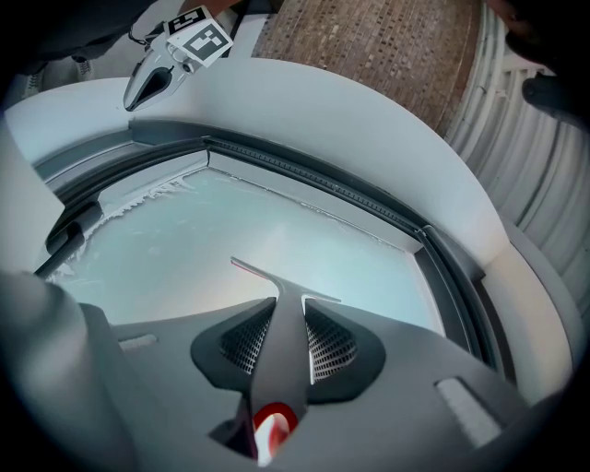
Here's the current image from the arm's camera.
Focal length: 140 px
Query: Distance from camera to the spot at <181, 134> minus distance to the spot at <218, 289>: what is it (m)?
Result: 0.230 m
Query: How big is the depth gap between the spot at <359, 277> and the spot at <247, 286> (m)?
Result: 0.077 m
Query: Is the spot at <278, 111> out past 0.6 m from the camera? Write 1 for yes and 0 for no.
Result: 0
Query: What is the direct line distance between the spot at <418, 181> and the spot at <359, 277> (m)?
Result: 0.390 m
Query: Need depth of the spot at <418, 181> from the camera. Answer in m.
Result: 0.348 m
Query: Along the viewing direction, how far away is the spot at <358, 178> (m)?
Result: 0.376 m
